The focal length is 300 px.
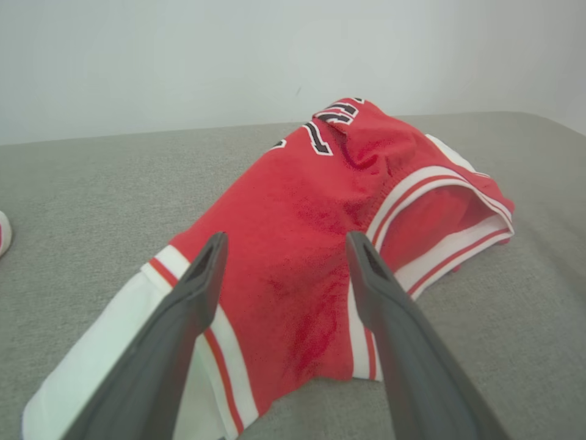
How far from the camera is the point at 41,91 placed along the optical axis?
1.474 ft

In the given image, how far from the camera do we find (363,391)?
158mm

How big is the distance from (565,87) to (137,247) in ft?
3.389

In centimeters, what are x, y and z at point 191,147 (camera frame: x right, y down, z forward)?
(-11.7, -8.4, 34.4)

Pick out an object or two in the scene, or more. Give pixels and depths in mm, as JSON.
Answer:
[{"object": "jersey", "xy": [307, 245], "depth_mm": 160}]

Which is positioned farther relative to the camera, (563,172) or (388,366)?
(563,172)

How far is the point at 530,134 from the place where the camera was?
1.524ft

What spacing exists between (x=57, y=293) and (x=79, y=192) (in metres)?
0.116

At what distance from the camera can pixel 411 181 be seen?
182mm

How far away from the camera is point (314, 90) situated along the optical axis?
58.0cm

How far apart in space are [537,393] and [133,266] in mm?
265

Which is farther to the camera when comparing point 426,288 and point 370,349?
point 426,288

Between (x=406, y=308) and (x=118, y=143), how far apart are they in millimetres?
378

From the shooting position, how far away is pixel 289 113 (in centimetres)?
59.2

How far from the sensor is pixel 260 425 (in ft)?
0.466

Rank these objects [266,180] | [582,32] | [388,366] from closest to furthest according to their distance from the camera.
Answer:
[388,366]
[266,180]
[582,32]

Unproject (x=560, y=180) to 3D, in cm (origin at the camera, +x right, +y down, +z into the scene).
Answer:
(31.4, -4.6, 34.6)

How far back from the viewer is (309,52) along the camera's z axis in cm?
53.9
